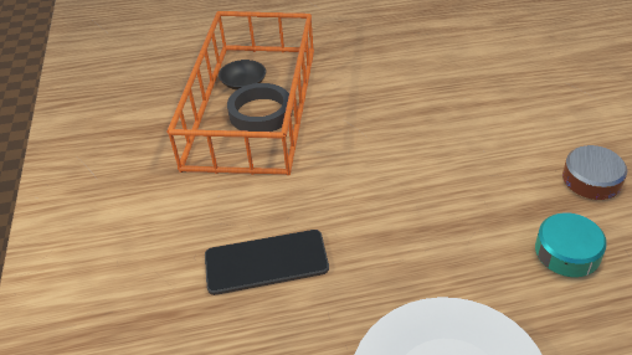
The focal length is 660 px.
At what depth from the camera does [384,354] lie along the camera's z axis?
727mm

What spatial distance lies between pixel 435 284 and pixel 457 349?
9.5 cm

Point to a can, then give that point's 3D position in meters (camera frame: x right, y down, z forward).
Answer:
(570, 245), at (0.315, 0.084, 0.787)

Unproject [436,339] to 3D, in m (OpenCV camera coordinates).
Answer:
(0.138, 0.186, 0.743)

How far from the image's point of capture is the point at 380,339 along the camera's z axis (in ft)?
2.416

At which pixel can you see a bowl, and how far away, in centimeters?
[241, 73], 114.1 centimeters

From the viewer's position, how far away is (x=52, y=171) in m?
0.995

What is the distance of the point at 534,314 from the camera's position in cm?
76.0

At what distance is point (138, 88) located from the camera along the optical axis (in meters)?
1.132

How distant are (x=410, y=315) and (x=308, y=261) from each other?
15.2 cm

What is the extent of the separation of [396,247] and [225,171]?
279 mm

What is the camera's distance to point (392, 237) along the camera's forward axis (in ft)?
2.828

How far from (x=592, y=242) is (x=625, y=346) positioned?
132 millimetres

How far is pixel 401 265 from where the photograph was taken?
0.828 metres

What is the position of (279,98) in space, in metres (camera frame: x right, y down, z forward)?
(-0.057, -0.127, 1.074)

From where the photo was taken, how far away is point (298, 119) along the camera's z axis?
40.75 inches
